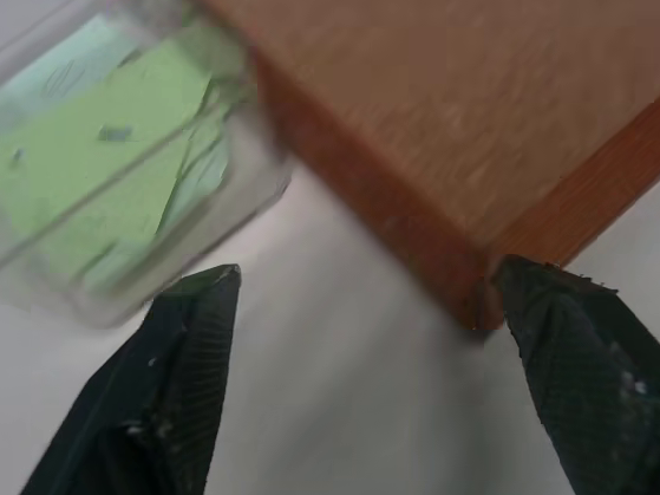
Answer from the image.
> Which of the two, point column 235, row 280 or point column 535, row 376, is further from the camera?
point column 235, row 280
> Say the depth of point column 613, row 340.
~6.5 centimeters
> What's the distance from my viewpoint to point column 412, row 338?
~13.9 centimeters
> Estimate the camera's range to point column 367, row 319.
~14.4 centimeters
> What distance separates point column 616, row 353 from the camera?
~6.4 centimeters
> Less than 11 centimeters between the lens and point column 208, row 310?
yes
